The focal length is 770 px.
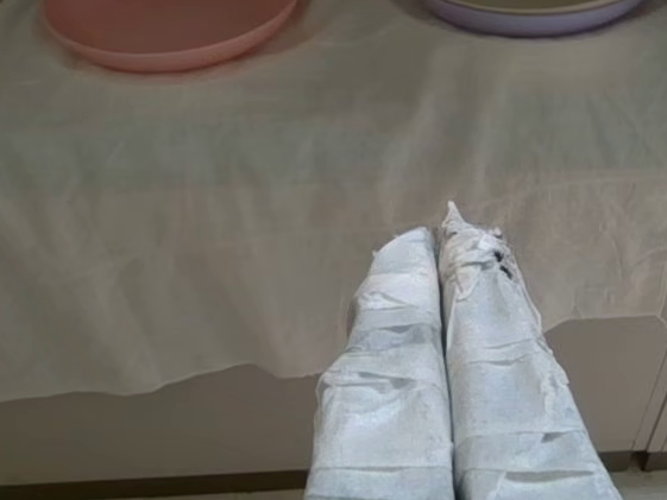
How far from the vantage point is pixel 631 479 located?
0.79m

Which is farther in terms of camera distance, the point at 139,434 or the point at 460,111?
the point at 139,434

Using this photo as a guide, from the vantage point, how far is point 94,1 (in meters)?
0.62

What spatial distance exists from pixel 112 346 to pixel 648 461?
1.799 ft

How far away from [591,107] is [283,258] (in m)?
0.24

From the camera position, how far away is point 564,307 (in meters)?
0.58

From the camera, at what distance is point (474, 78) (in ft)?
1.73

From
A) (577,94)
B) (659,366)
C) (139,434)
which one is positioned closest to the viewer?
(577,94)

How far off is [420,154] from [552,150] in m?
0.09

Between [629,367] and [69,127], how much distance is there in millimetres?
503

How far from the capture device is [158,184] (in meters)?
0.54

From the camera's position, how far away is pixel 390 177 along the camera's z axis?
53.1cm

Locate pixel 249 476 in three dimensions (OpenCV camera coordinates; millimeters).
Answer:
(-88, 237, 793)

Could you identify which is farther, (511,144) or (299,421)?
(299,421)

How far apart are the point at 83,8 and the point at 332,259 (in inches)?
10.89

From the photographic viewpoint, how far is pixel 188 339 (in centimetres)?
60.9

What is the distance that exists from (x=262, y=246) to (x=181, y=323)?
9.8cm

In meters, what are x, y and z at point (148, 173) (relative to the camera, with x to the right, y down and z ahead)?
(-0.127, -0.052, 0.539)

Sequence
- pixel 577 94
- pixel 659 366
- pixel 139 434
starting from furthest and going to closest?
pixel 139 434
pixel 659 366
pixel 577 94

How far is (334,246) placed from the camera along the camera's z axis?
21.86 inches

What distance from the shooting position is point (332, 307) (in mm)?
584

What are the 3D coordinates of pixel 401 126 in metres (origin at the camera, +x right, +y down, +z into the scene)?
(0.046, -0.083, 0.526)

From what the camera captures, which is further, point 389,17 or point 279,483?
point 279,483
